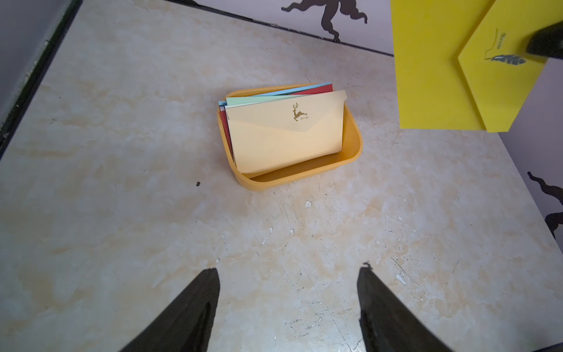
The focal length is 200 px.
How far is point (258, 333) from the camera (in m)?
0.27
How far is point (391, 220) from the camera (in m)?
0.39
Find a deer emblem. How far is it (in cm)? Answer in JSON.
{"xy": [296, 114], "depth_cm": 32.5}
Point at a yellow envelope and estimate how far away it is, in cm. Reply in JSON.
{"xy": [284, 132], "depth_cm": 32.2}
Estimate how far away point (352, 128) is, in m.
0.38
